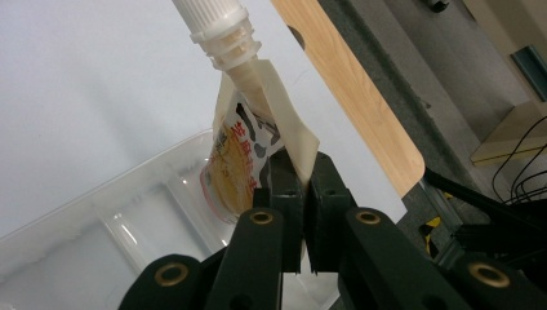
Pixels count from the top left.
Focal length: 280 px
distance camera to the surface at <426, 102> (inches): 51
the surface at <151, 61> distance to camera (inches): 11
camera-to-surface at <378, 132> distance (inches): 15
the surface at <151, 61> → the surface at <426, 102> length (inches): 53
